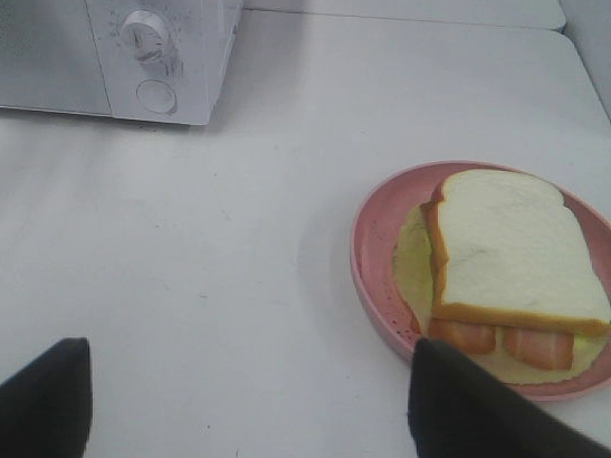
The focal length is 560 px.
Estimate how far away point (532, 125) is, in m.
0.562
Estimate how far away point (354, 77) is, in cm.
60.7
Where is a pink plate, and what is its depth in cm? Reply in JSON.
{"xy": [381, 215], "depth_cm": 45.3}
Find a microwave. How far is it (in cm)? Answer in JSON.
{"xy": [121, 53], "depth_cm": 47.2}
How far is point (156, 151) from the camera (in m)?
0.525
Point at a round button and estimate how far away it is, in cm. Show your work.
Pixel: (158, 97)
Edge pixels: (137, 97), (175, 97)
Size in pixels = 175 - 137 = 38 px
Physical size: about 3.5 cm
Depth = focal length * physical size / size in pixels = 560 * 3.5 / 38 = 51.6 cm
